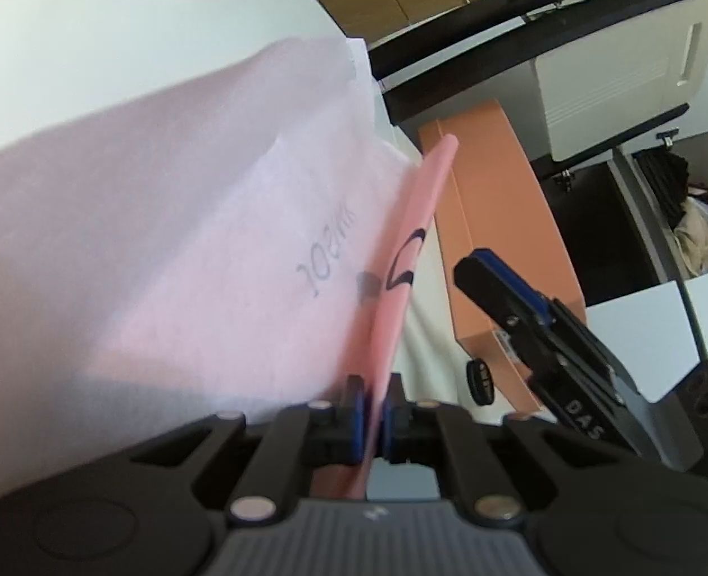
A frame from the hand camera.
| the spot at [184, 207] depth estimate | 4.7 in. |
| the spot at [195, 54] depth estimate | 5.8 in. |
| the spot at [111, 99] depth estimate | 4.1 in. |
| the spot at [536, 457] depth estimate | 2.9 in. |
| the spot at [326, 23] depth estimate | 13.0 in. |
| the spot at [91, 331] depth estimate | 3.2 in. |
